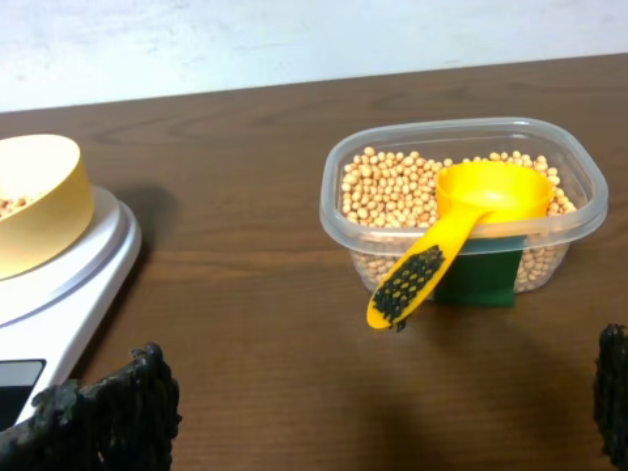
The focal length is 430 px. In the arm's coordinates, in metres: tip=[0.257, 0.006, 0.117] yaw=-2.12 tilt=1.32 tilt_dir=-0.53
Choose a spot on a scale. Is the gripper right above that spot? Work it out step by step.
Scale: at (33, 313)
Going straight down, the gripper lands: below the picture
Gap right in the picture ≈ -0.218 m
Gap up in the picture ≈ 0.117 m
Picture right, in the arm's axes = (cos(yaw), sin(yaw)) = (cos(-2.12), sin(-2.12)) = (-0.522, -0.853)
Picture up, in the arm's axes = (-sin(yaw), cos(yaw)) = (0.853, -0.522)
Move = gap right * picture right + gap up * picture up = -0.218 * (-0.522, -0.853) + 0.117 * (0.853, -0.522) = (0.214, 0.125) m
Target = tip + move = (0.257, 0.006) + (0.214, 0.125) = (0.471, 0.131) m
Distance to move = sqrt(0.214^2 + 0.125^2) = 0.248 m
Lined up (within 0.02 m)? 0.248 >= 0.02, so no
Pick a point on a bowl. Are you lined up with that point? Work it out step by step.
Bowl: at (28, 165)
Going straight down, the gripper lands: below the picture
Gap right in the picture ≈ -0.260 m
Gap up in the picture ≈ 0.220 m
Picture right, in the arm's axes = (cos(yaw), sin(yaw)) = (cos(-2.12), sin(-2.12)) = (-0.522, -0.853)
Picture up, in the arm's axes = (-sin(yaw), cos(yaw)) = (0.853, -0.522)
Move = gap right * picture right + gap up * picture up = -0.260 * (-0.522, -0.853) + 0.220 * (0.853, -0.522) = (0.323, 0.107) m
Target = tip + move = (0.257, 0.006) + (0.323, 0.107) = (0.580, 0.113) m
Distance to move = sqrt(0.323^2 + 0.107^2) = 0.340 m
Lined up (within 0.02 m)? 0.340 >= 0.02, so no
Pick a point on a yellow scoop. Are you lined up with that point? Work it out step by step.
Yellow scoop: at (489, 191)
Going straight down, the gripper lands: below the picture
Gap right in the picture ≈ 0.066 m
Gap up in the picture ≈ 0.168 m
Picture right, in the arm's axes = (cos(yaw), sin(yaw)) = (cos(-2.12), sin(-2.12)) = (-0.522, -0.853)
Picture up, in the arm's axes = (-sin(yaw), cos(yaw)) = (0.853, -0.522)
Move = gap right * picture right + gap up * picture up = 0.066 * (-0.522, -0.853) + 0.168 * (0.853, -0.522) = (0.109, -0.144) m
Target = tip + move = (0.257, 0.006) + (0.109, -0.144) = (0.366, -0.138) m
Distance to move = sqrt(0.109^2 + (-0.144)^2) = 0.181 m
Lined up (within 0.02 m)? 0.181 >= 0.02, so no
